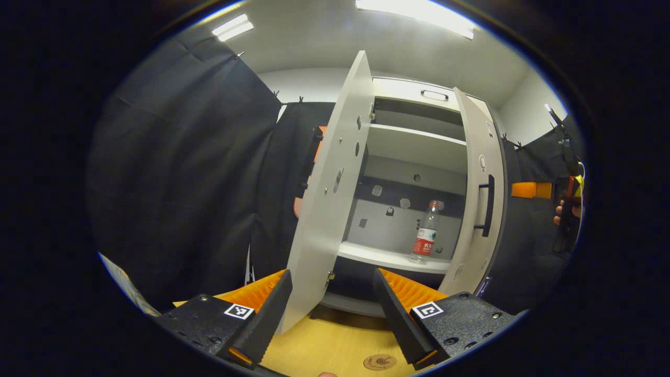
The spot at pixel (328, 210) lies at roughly 28.7 centimetres from the camera.
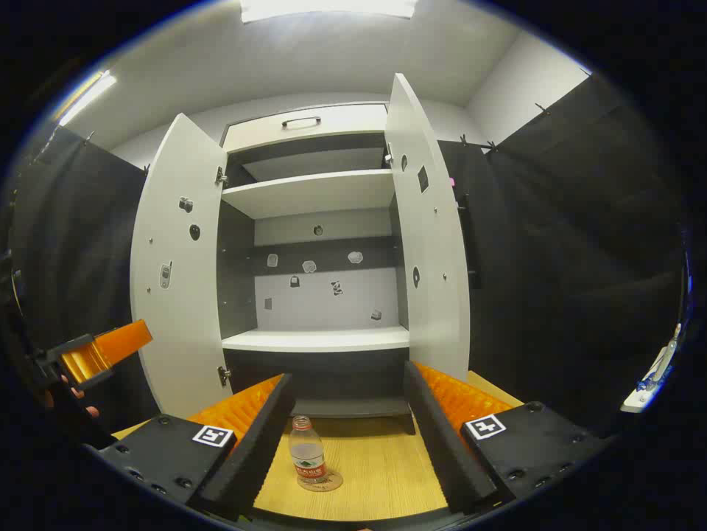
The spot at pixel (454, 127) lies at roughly 157.1 centimetres from the camera.
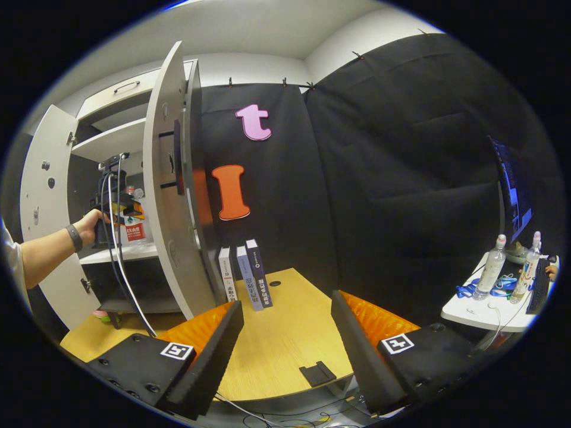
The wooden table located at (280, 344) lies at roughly 43.8 centimetres from the camera.
